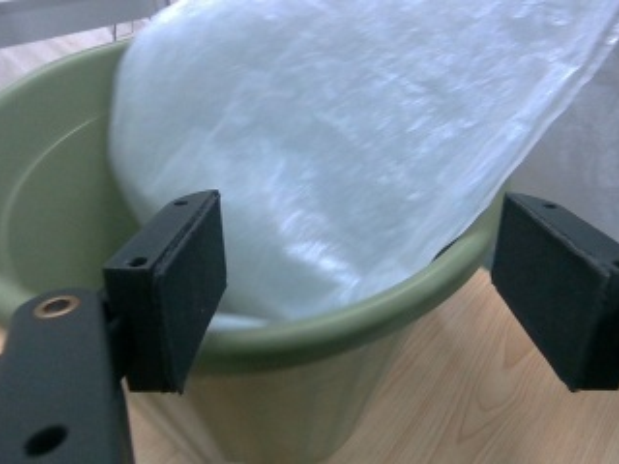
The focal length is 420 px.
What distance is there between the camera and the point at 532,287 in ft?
0.299

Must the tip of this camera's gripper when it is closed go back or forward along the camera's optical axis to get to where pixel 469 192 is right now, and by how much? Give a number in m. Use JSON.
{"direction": "forward", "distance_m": 0.037}

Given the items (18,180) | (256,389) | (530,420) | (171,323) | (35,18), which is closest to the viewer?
(171,323)

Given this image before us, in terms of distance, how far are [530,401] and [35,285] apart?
310 millimetres

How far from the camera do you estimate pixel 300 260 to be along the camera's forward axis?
0.532 ft

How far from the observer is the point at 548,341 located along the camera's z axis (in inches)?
3.39

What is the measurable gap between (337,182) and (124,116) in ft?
0.357

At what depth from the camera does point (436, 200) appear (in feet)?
0.498

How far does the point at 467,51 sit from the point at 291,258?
0.356ft

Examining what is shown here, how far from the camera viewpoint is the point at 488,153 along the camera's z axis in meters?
0.148

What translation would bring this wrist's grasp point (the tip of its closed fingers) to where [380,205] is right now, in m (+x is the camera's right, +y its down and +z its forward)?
(0.016, -0.005, 0.053)

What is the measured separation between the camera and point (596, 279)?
0.233 ft

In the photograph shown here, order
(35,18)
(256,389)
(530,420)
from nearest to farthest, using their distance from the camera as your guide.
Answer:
(256,389)
(530,420)
(35,18)

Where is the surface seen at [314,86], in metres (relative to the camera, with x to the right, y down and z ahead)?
(0.002, -0.063, 0.180)

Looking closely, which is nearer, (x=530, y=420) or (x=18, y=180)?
(x=18, y=180)

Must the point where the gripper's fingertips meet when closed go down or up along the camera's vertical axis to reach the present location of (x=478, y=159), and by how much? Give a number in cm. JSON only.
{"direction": "up", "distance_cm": 2.2}

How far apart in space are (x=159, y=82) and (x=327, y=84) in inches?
3.08

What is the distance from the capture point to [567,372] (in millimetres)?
80

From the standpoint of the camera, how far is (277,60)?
18.4 centimetres

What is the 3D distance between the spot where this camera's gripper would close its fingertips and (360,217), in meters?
0.055

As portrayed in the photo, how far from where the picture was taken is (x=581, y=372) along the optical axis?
77 mm

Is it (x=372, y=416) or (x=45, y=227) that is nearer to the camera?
(x=45, y=227)

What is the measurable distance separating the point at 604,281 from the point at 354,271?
0.306 ft

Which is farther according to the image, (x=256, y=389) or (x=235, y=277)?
(x=235, y=277)

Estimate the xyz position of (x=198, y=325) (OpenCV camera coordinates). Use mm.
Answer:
(-23, 19, 89)

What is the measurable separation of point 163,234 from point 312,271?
0.282 feet

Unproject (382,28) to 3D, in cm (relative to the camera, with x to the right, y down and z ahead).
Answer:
(3.1, -8.7, 17.6)
